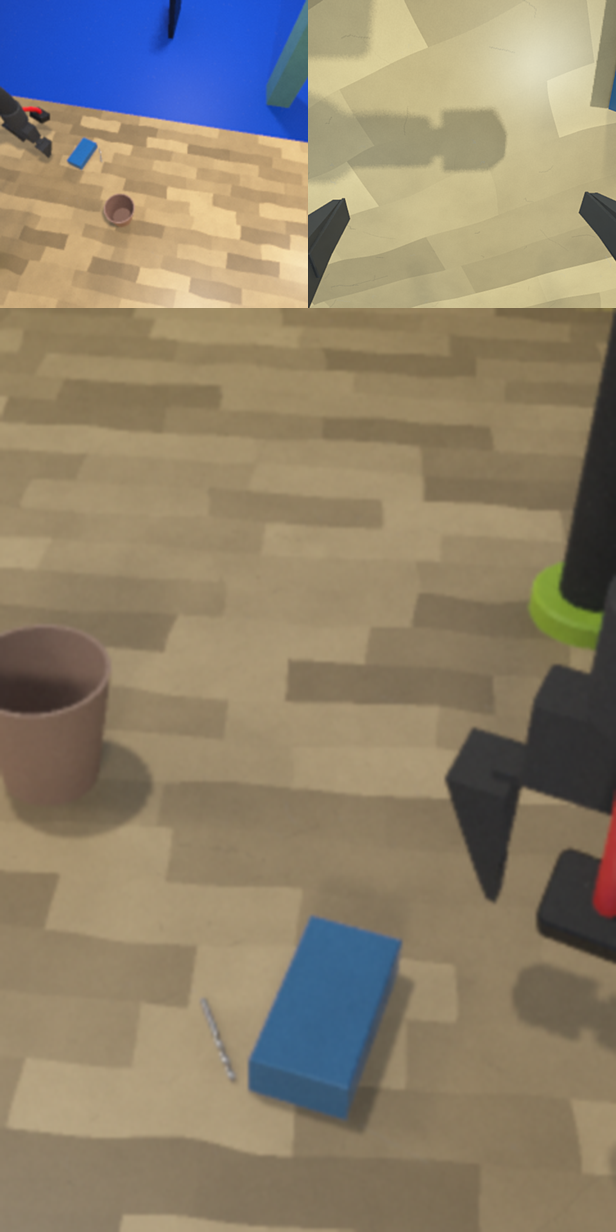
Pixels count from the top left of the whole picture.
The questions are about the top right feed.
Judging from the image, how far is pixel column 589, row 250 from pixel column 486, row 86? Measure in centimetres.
17.6 centimetres

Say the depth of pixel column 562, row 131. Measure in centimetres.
15.8 centimetres

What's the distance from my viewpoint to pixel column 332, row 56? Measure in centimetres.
12.5 centimetres

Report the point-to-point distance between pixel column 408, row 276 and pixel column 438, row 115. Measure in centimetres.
16.1 centimetres

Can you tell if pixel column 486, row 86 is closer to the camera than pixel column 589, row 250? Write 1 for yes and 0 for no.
1

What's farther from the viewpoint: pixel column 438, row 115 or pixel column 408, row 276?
pixel column 408, row 276

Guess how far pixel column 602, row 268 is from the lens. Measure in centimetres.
22.4 centimetres

